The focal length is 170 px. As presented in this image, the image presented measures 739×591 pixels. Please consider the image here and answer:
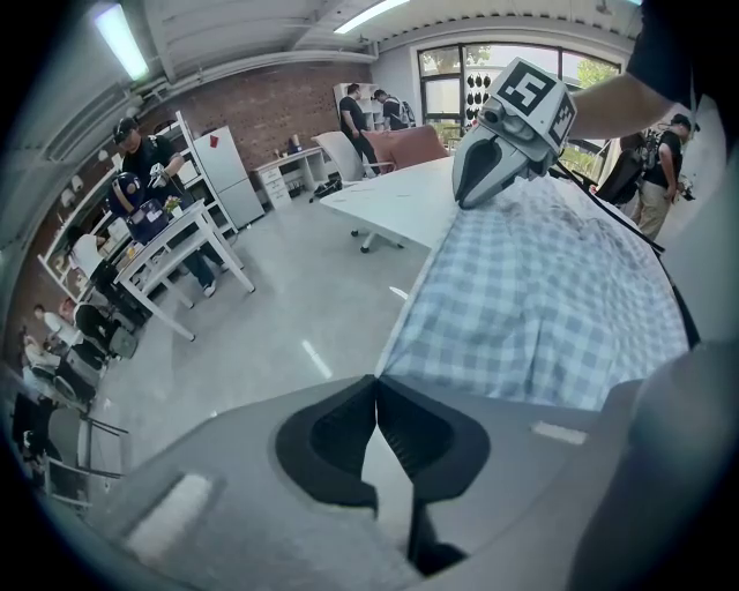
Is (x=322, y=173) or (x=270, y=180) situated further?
(x=322, y=173)

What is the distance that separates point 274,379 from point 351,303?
0.65 metres

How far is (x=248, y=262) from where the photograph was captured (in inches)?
64.89

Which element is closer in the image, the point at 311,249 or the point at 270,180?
the point at 311,249

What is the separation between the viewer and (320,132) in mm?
2735

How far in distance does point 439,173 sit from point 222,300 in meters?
1.86

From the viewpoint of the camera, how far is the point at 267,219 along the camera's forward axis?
238.0 cm

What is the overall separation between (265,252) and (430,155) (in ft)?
5.98

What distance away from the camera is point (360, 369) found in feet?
2.74

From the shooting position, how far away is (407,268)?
126.7 cm

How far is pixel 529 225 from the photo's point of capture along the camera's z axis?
174 millimetres

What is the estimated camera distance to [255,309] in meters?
1.19

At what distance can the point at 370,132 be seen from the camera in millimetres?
1072

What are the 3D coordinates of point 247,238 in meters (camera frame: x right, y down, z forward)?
(-1.745, -0.708, 2.070)

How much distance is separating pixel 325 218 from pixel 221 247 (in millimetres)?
1286

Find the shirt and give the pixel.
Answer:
(543, 289)

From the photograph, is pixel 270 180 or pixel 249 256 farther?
pixel 270 180

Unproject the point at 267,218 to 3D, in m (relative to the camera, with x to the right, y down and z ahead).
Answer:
(-1.683, -1.122, 2.415)
